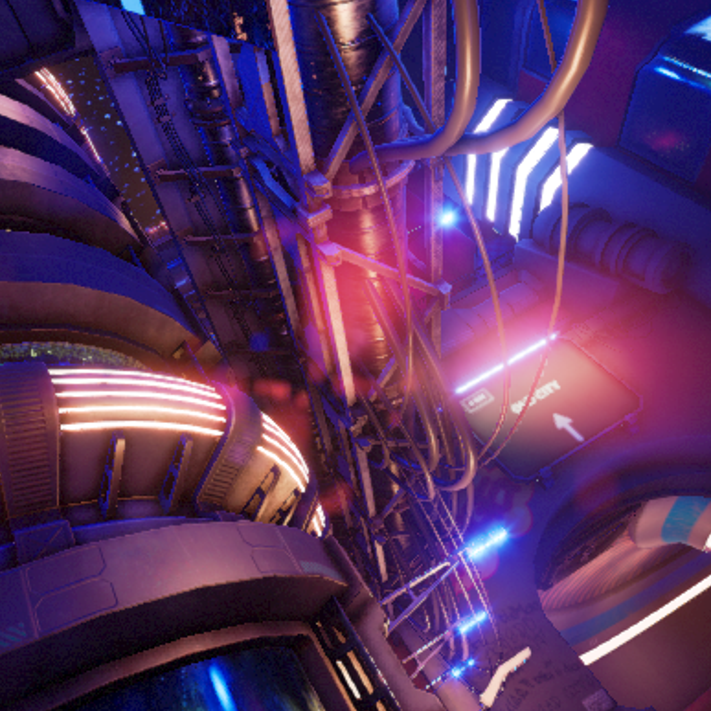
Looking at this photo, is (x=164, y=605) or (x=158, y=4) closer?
(x=164, y=605)

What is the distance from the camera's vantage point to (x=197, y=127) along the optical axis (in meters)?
10.8

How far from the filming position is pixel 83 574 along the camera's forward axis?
176 inches

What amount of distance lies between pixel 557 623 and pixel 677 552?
77.9 feet

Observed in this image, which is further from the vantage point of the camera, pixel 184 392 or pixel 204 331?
pixel 204 331

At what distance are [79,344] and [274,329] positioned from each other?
253 inches

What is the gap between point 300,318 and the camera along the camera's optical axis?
12.6 meters

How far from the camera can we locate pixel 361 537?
1878cm

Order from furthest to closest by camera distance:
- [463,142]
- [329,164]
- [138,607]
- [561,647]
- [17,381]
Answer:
[561,647], [329,164], [463,142], [17,381], [138,607]

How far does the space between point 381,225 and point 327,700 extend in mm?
6205

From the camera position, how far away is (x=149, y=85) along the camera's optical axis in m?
9.84

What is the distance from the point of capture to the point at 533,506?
1056 inches

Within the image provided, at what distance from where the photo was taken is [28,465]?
4907 millimetres

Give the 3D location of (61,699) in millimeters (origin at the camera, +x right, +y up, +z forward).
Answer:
(-2272, -2650, 4211)

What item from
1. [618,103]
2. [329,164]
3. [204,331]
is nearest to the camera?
[329,164]

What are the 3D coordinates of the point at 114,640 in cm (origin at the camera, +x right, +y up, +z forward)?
(-194, -229, 444)

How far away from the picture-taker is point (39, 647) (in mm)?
4056

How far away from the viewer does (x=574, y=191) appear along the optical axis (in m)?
38.4

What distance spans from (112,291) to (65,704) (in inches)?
211

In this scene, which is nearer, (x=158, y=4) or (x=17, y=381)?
(x=17, y=381)

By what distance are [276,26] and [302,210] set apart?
2251mm

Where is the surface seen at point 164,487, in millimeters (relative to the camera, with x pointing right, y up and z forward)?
(-2034, -1405, 5983)

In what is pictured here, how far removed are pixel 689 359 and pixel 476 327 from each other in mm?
10900
